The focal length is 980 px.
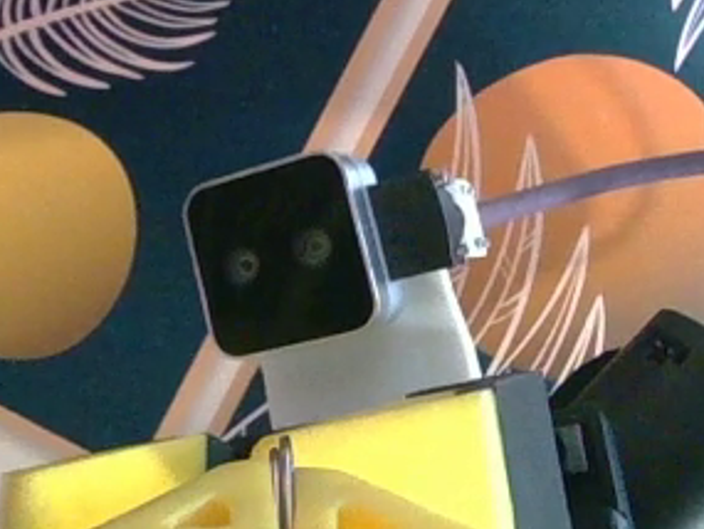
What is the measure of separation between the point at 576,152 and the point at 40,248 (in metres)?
0.379

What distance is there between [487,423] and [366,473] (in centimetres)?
1.9

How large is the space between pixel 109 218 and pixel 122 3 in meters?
0.150

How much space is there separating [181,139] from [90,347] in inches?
6.36

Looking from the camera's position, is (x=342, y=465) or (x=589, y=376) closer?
(x=342, y=465)

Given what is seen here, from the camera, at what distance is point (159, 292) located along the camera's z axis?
68.6 centimetres

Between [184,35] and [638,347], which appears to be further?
[184,35]

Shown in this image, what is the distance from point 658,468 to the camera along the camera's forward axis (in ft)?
0.841

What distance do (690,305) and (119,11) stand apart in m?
0.445

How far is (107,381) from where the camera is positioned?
2.277 feet

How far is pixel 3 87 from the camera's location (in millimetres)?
655

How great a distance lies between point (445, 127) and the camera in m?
0.676

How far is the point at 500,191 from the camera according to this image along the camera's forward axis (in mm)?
685

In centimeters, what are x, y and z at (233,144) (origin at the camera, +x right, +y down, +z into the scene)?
(-8.3, -8.3, 67.1)

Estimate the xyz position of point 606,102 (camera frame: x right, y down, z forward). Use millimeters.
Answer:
(173, -112, 678)

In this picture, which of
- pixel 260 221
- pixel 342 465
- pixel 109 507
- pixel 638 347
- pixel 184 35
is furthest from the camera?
pixel 184 35

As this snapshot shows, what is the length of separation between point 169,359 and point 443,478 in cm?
58.0

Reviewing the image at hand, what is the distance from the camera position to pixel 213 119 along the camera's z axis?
2.190ft

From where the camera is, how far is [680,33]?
2.203 feet

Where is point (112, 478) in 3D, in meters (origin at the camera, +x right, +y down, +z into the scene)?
(-0.040, 0.035, 0.162)

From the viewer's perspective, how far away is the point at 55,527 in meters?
0.144

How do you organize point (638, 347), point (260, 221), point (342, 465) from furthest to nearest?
point (638, 347)
point (260, 221)
point (342, 465)

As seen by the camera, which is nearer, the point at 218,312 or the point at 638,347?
the point at 218,312
